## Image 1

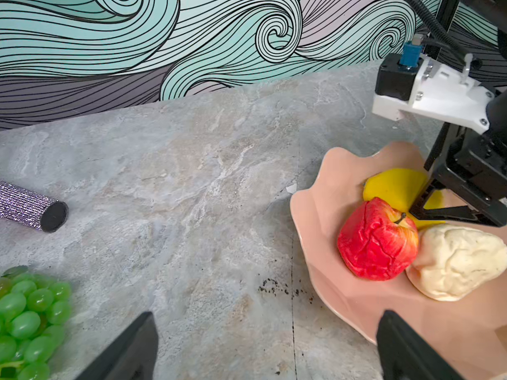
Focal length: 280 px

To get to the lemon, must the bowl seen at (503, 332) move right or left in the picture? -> left
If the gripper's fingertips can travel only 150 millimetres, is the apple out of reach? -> yep
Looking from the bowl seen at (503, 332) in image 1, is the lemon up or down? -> up
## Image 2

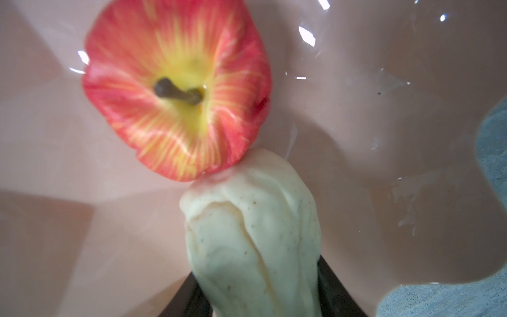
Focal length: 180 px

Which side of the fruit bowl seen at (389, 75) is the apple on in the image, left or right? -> left
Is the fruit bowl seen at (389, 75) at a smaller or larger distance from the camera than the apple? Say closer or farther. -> farther
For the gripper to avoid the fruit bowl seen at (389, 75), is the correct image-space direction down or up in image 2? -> down
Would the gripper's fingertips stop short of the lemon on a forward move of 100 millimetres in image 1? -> yep
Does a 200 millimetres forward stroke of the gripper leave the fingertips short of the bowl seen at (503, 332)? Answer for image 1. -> nope
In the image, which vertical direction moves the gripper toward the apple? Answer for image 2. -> up
